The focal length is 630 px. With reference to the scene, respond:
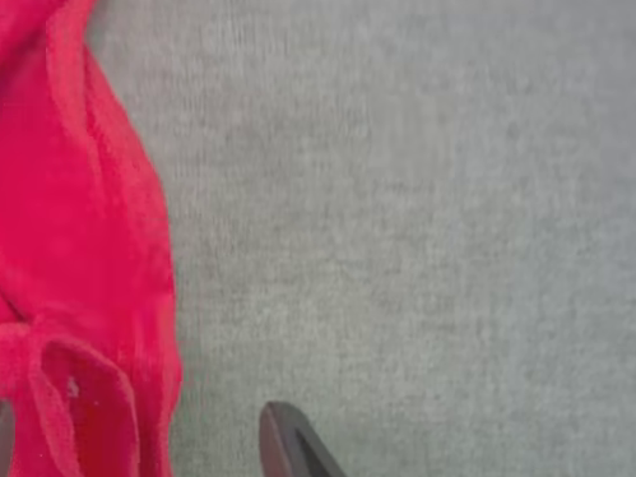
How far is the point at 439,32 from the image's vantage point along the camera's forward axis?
0.189 meters

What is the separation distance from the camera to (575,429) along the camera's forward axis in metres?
0.173

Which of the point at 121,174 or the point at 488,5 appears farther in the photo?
the point at 488,5

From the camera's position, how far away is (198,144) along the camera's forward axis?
6.57 inches

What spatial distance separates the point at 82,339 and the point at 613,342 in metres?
0.131

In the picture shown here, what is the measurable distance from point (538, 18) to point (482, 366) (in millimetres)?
95

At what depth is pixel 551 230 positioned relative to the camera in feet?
0.597

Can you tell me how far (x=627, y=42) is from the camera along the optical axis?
7.91 inches

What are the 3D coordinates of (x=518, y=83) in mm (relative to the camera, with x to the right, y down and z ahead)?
(50, -40, 190)

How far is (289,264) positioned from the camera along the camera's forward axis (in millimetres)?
165

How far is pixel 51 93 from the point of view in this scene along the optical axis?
14.6 cm

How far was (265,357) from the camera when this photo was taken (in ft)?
0.523

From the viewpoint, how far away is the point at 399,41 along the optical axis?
186mm

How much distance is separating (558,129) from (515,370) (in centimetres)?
6.4

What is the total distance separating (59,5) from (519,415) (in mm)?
151

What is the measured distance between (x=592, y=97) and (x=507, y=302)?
0.060 metres

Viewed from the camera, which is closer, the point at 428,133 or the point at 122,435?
the point at 122,435

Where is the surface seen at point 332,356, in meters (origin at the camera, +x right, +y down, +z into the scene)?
(0.003, 0.029, 0.163)

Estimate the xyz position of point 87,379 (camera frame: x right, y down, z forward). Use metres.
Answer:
(-0.049, 0.031, 0.130)

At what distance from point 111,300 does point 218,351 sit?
0.103 ft

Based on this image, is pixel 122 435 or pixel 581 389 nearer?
pixel 122 435
